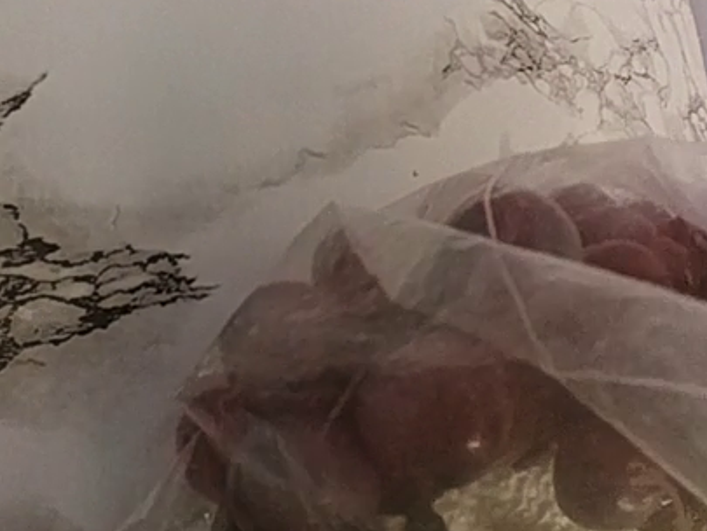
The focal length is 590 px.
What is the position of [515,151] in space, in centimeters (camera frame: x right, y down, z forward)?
(6.3, -4.3, 21.8)

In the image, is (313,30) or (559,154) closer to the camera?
(313,30)

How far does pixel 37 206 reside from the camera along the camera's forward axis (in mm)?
102

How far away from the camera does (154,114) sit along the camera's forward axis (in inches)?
4.74

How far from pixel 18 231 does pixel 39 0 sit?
0.049 metres

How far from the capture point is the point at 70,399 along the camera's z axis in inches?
4.12

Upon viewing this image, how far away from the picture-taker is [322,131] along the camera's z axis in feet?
0.501

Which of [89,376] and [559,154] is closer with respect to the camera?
[89,376]

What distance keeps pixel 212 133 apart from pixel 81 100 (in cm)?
3.2

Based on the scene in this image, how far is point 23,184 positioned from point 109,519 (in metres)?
0.070

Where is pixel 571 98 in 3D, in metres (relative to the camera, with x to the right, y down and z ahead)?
(0.104, -0.077, 0.258)

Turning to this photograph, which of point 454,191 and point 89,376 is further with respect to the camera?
point 454,191

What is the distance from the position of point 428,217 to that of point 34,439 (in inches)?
4.80

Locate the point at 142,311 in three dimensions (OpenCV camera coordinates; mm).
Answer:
(-44, 10, 117)

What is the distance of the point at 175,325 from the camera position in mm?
122

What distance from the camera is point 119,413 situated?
112 millimetres

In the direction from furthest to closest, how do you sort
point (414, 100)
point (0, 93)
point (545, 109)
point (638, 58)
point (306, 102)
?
point (638, 58) > point (545, 109) > point (414, 100) > point (306, 102) > point (0, 93)

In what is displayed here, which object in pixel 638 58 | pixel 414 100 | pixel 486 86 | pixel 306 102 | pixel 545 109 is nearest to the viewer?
pixel 306 102

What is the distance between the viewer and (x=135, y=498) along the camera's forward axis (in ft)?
0.367

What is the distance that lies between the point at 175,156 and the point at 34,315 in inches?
1.82

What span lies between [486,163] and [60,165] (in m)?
0.144

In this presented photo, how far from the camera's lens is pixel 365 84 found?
165 mm

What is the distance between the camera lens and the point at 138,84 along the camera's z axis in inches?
4.63
